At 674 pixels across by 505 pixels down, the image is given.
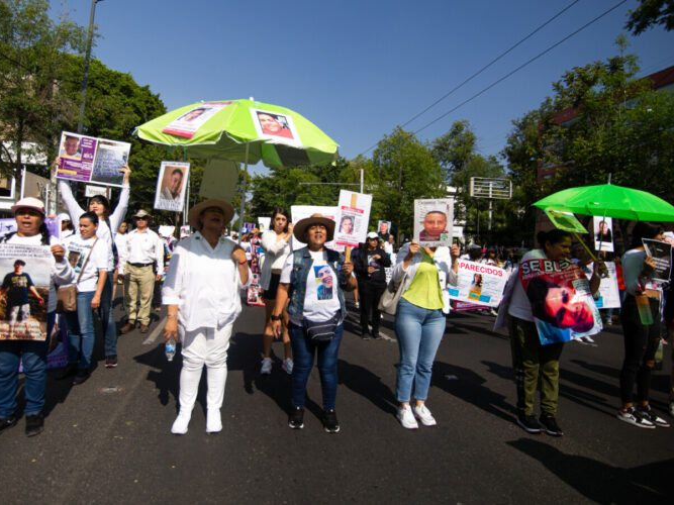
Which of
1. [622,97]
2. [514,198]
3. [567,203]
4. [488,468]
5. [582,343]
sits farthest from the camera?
[514,198]

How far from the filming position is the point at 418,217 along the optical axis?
4.22 meters

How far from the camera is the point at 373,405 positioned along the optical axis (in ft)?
14.9

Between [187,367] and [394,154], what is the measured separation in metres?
26.9

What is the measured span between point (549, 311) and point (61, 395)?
474 cm

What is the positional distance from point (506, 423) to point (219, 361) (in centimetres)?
277

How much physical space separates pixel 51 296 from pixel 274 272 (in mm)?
2522

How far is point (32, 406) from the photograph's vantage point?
11.4ft

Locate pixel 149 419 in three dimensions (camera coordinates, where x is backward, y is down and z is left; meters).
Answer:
(-3.85, 1.50, 1.69)

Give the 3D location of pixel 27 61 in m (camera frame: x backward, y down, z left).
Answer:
(-13.81, -6.23, 10.07)

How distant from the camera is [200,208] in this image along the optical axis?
374cm

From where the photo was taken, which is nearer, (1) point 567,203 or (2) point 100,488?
(2) point 100,488

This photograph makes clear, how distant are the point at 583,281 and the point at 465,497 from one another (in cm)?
228

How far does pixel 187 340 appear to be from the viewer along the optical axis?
3617 millimetres

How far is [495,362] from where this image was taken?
22.1ft

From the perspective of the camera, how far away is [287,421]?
157 inches

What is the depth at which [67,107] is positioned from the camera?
49.0ft

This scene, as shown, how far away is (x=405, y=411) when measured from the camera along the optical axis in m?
4.07

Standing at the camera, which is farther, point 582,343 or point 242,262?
point 582,343

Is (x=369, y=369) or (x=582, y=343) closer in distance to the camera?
(x=369, y=369)

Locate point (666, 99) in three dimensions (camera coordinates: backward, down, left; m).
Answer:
(-15.89, -5.38, -11.54)

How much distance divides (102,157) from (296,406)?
5.51 m

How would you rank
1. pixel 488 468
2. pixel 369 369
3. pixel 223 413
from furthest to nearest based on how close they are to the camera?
pixel 369 369 → pixel 223 413 → pixel 488 468
